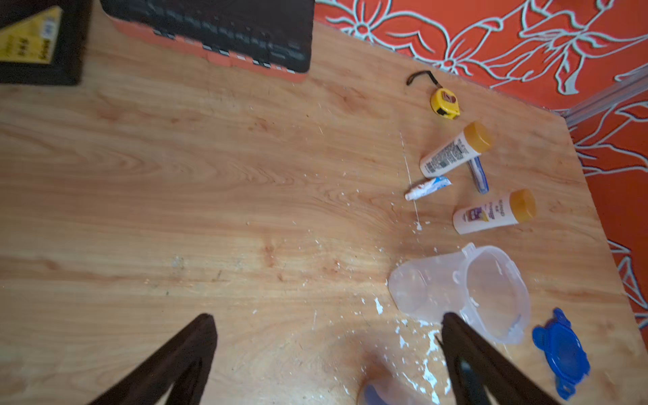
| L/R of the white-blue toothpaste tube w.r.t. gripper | right |
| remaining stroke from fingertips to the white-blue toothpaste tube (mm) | 290 |
